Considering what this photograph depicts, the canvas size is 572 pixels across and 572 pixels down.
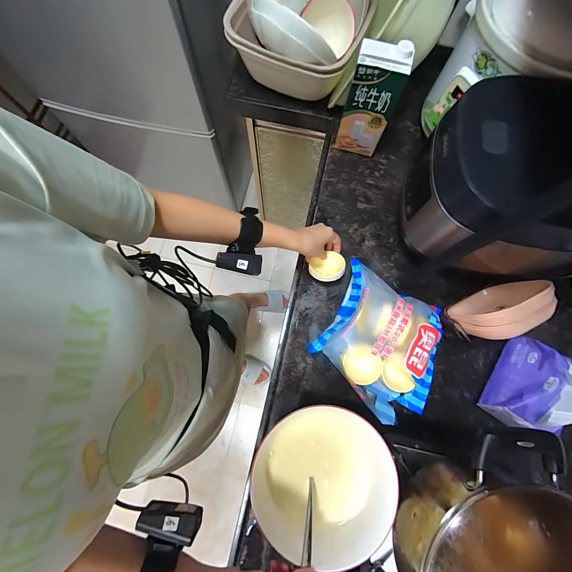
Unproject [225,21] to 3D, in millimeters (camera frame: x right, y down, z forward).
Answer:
(-118, -519, 527)

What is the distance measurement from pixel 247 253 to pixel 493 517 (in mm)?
502

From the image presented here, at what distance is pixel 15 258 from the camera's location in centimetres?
15.4

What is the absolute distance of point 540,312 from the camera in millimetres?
409

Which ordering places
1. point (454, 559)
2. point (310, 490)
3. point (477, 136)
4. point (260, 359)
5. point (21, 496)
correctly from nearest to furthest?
point (21, 496)
point (454, 559)
point (477, 136)
point (310, 490)
point (260, 359)

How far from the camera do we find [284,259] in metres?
1.291

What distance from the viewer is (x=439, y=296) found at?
1.818 ft

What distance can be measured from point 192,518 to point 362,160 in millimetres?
695

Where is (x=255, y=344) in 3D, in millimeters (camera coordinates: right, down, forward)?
(-141, 272, 1257)

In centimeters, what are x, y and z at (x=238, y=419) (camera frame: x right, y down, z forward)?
(-21.5, 60.1, 120.9)

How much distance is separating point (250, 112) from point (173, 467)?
29.45 inches

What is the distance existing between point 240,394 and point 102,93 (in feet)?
3.816

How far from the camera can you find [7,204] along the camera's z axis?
0.161m

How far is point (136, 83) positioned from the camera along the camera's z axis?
70.9 cm

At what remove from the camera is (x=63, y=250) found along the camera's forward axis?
184 mm

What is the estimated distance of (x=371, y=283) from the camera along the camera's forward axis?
0.477 meters

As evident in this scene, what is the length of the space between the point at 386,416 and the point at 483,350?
24.2cm

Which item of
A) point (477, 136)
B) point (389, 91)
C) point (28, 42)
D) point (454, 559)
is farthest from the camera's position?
point (28, 42)

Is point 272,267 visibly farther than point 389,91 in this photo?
Yes

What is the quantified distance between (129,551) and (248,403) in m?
0.927

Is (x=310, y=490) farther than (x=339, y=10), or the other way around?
(x=339, y=10)

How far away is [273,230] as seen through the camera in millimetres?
415

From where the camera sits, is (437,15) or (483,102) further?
(437,15)
